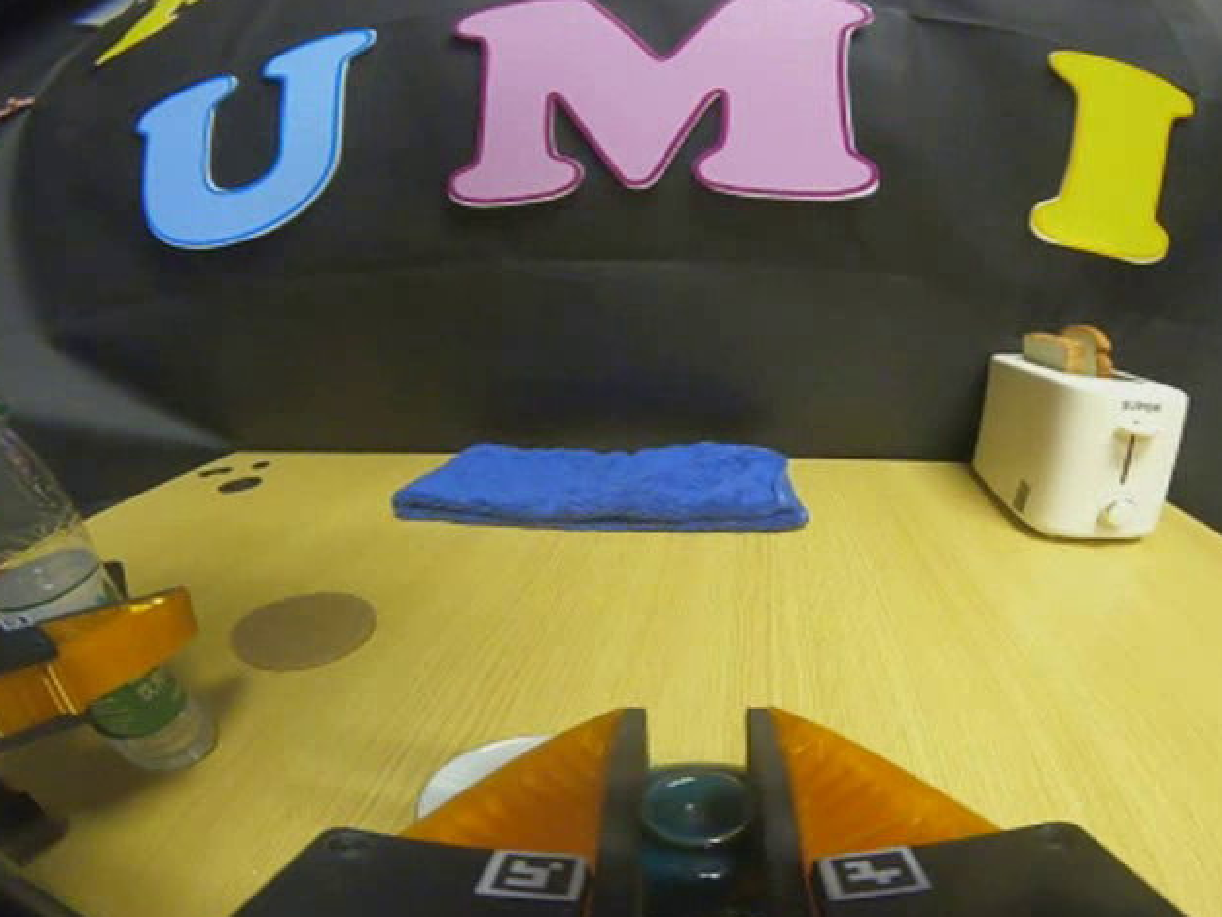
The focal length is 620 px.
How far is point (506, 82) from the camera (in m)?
0.470
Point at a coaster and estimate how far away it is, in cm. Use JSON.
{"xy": [312, 627], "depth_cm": 35.4}
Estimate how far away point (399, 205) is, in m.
0.535
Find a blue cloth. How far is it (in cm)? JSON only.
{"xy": [676, 487], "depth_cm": 57.4}
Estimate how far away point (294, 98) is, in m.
0.447
